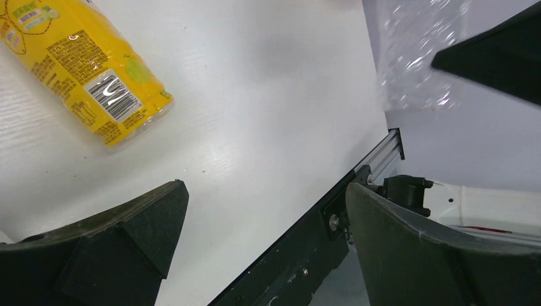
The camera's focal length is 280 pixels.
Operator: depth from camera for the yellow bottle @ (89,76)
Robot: about 19 cm
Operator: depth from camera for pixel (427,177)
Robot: about 77 cm
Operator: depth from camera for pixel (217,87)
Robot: about 34 cm
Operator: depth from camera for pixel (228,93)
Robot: about 35 cm
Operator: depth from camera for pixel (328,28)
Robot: about 52 cm
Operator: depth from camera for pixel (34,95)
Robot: about 22 cm
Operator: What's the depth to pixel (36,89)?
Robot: about 22 cm
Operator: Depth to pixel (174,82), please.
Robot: about 30 cm
